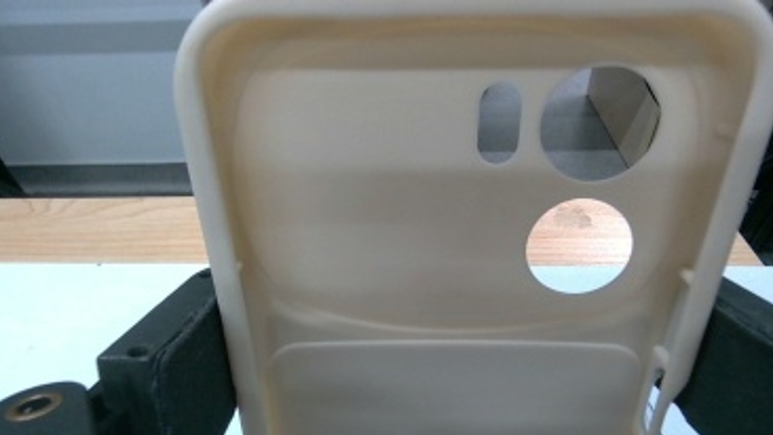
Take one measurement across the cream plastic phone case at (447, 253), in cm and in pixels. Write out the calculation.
Real size ≈ 7.5 cm
Edge pixels: (210, 253), (727, 253)
Apparent size = 727 − 210 = 517 px
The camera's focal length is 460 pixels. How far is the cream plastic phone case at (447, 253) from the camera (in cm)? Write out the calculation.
Depth = focal length × real size / apparent size = 460 × 7.5 / 517 = 6.7 cm
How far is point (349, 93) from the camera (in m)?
0.061
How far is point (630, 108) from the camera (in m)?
1.391
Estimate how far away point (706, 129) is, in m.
0.062
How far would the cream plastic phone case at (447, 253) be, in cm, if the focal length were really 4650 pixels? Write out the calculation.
Depth = focal length × real size / apparent size = 4650 × 7.5 / 517 = 67.5 cm
